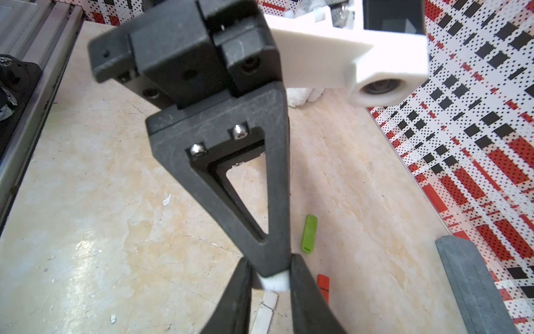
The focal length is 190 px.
### The green drive @ (309,234), left or right of the fingertips, and how much in centimeters? Number only. Positive means right.
+6.3

### How far away does the green drive @ (309,234) sit from the point where this was shot in centimeters? Number only.
30.0

